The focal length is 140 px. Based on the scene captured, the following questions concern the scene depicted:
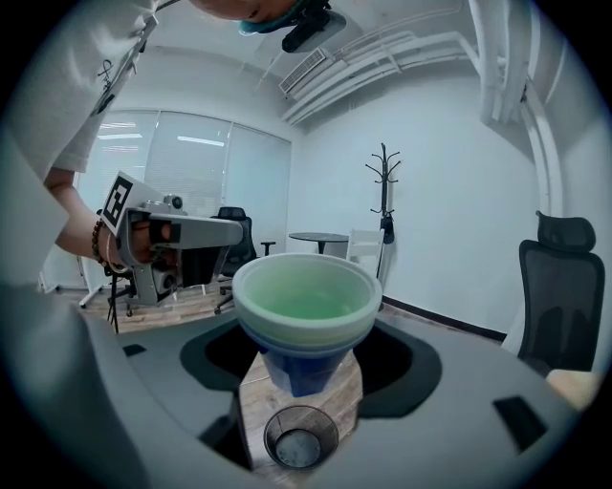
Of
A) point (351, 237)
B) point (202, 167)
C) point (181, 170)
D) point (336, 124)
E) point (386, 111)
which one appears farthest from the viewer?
point (336, 124)

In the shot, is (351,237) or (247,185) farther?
(247,185)

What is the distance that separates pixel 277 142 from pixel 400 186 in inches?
82.50

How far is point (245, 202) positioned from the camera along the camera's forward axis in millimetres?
2128

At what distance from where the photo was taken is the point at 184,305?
113.7 cm

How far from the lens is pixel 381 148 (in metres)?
1.458

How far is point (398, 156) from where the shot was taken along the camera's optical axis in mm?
1315

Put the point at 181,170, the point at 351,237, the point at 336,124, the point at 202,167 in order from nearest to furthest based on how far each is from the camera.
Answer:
the point at 351,237
the point at 181,170
the point at 202,167
the point at 336,124

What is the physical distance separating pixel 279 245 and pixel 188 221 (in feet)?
8.323

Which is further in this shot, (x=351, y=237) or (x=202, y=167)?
(x=202, y=167)

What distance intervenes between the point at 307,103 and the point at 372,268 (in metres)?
2.734

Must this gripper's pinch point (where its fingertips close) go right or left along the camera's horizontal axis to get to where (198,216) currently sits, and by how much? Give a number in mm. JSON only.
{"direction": "left", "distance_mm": 1408}

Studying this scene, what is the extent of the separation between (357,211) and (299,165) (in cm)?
155.2

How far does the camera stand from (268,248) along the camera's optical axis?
1.568 m

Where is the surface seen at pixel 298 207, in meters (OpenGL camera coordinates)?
(-0.059, 0.504, -2.653)

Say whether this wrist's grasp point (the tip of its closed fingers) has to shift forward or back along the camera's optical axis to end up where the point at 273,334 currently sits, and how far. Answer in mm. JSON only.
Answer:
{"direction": "back", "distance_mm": 54}

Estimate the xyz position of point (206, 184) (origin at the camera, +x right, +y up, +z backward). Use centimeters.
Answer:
(-132.7, 69.0, -172.1)

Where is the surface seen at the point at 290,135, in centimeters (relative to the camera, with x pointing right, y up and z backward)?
(-22.2, 188.8, -240.7)

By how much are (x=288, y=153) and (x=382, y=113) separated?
1681 mm

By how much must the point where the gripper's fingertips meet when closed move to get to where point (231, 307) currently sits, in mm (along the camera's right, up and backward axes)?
(-699, -679, -1170)

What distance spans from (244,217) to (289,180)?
3.859 feet

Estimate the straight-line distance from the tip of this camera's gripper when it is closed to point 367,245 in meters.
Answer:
1.243

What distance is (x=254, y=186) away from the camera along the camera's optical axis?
2185 millimetres

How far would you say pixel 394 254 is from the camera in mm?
1426

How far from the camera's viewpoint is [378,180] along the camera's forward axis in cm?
151.8

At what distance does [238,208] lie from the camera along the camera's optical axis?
1763mm

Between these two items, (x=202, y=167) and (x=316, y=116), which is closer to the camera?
(x=202, y=167)
